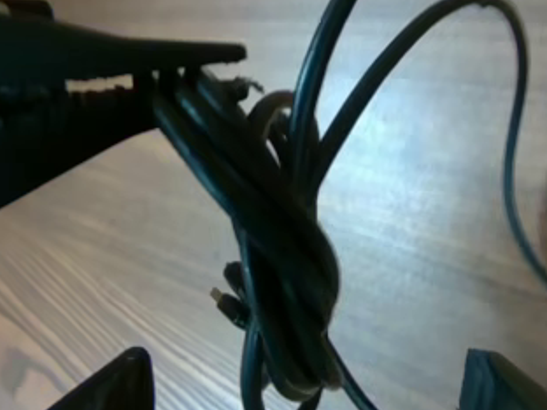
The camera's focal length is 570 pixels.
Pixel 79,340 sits 538 mm from the camera.
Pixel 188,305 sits 460 mm from the camera.
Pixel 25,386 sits 578 mm from the camera.
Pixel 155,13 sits 557 mm from the camera.
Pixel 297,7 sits 443 mm from the camera.
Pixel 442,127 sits 350 mm from the camera.
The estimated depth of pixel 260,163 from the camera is 118 mm.
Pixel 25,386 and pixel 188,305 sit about 229 mm from each other.
